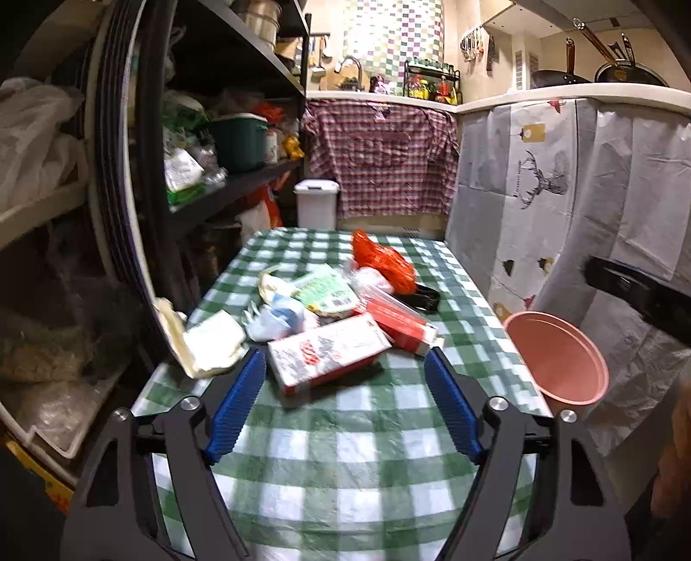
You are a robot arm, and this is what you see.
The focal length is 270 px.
The point at 229,213 is it farther from camera than the point at 326,388?
=> Yes
How far does the point at 419,341 lie from the point of view of this shot? In meters, please. Roughly is fine. Leave out the unit.
=> 0.30
what is distance of the point at 473,357 to the camera
In meters, please. Roughly is fine. Leave out the unit.
=> 0.30
